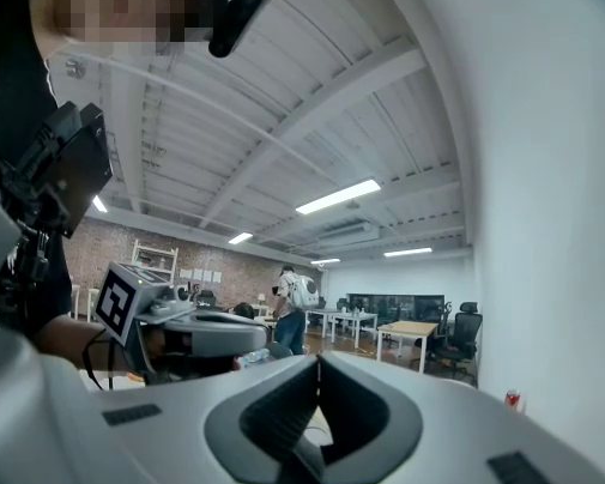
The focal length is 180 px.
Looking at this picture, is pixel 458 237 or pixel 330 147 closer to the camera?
pixel 330 147

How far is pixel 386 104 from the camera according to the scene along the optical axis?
4.961 ft

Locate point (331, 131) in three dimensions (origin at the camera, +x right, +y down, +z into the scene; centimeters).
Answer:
(31.8, -132.5, 199.1)

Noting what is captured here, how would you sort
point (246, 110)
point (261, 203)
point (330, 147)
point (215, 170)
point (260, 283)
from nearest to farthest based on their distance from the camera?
point (246, 110), point (330, 147), point (215, 170), point (261, 203), point (260, 283)

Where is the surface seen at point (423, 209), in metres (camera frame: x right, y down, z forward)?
(2.600, -0.770, 3.437)

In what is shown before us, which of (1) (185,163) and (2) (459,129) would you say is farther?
(1) (185,163)

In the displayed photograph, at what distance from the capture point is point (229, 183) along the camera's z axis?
9.782ft

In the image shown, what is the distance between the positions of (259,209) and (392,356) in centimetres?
450.3

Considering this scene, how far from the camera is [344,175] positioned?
2.788m

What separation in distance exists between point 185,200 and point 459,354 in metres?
6.161

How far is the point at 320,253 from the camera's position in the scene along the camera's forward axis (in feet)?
18.188

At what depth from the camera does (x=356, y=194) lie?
209.9 cm

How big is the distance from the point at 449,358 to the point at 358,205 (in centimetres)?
263.7

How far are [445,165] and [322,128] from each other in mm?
1804

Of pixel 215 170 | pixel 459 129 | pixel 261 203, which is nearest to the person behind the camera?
pixel 459 129

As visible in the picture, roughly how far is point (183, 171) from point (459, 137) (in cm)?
390.4

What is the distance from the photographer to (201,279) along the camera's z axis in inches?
188.77

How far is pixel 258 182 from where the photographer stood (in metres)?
3.217

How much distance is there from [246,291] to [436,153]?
5.598 m

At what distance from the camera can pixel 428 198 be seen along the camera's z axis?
2990 mm

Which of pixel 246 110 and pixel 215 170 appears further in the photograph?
pixel 215 170

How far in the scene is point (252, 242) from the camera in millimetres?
5437

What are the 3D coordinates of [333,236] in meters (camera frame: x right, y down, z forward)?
(0.832, -0.152, 4.815)
